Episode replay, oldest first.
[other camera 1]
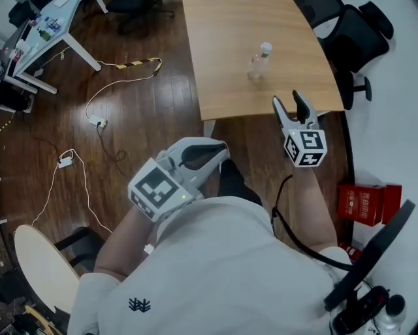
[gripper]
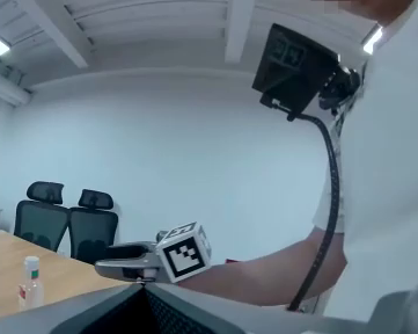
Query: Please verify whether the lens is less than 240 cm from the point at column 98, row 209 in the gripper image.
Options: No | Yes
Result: Yes
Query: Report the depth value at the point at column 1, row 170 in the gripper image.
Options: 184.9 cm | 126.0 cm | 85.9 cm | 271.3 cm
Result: 126.0 cm
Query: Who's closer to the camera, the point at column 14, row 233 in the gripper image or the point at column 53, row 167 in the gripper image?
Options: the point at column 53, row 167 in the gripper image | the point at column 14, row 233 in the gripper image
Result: the point at column 14, row 233 in the gripper image
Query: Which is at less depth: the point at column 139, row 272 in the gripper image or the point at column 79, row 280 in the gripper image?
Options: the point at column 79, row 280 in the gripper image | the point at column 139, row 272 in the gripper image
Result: the point at column 139, row 272 in the gripper image
